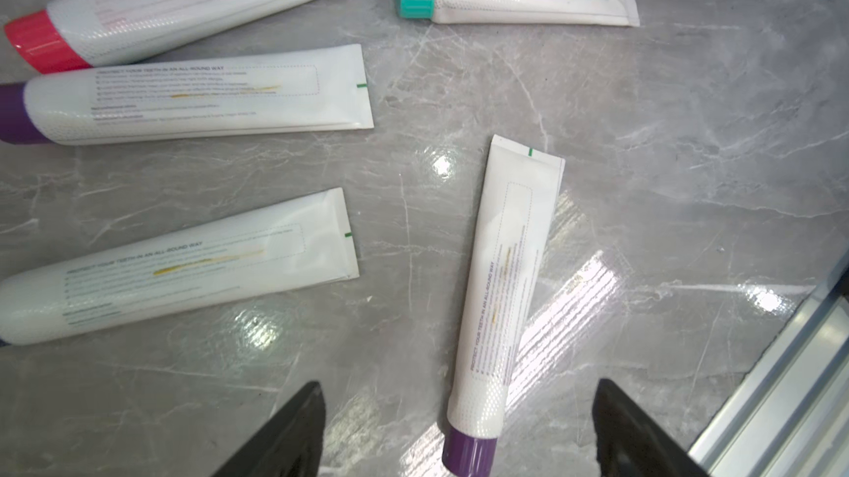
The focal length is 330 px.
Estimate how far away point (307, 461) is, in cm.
8.4
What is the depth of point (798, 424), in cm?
22.0
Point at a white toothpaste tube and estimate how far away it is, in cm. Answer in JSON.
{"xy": [276, 248], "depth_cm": 17.1}
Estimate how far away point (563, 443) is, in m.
0.20
